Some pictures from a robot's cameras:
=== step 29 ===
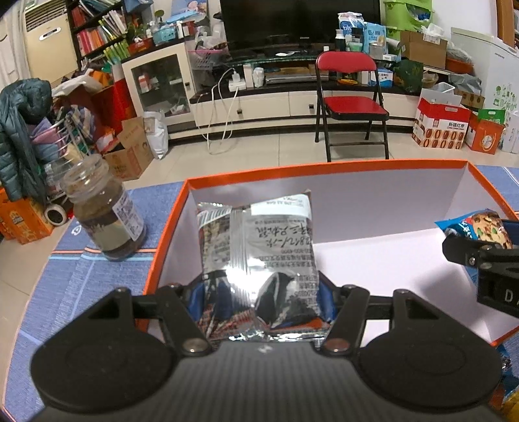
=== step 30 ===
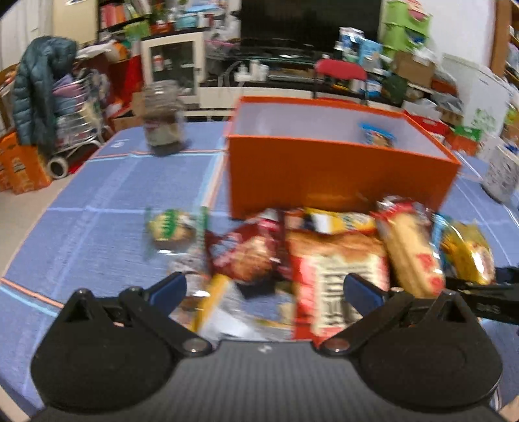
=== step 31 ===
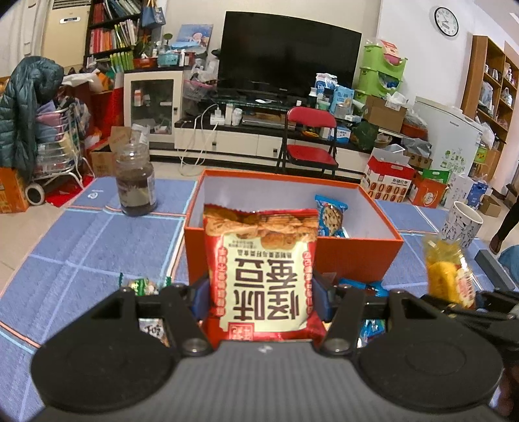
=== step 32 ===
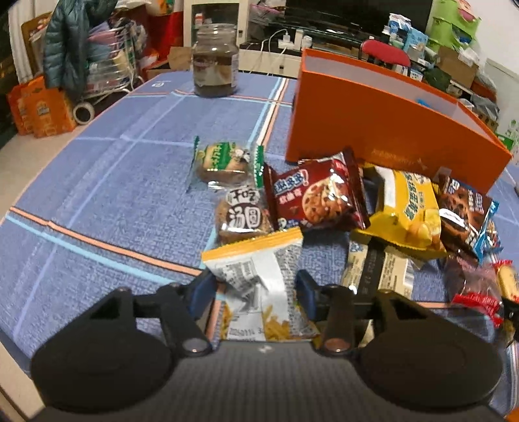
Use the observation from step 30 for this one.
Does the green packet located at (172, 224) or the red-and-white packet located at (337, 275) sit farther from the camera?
green packet
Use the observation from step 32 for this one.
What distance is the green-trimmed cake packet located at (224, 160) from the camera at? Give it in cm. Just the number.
22.5
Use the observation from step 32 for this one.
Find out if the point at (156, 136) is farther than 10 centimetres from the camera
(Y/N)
Y.
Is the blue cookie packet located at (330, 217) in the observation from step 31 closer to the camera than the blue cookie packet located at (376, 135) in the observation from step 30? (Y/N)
N.
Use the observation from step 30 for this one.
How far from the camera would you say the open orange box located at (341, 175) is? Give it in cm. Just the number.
24.3
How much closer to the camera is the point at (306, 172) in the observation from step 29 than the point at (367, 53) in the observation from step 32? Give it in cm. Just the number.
82.4
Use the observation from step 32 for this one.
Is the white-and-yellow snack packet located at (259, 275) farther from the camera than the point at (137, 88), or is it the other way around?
point at (137, 88)
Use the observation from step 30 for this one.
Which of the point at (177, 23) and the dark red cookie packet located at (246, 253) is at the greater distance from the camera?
point at (177, 23)
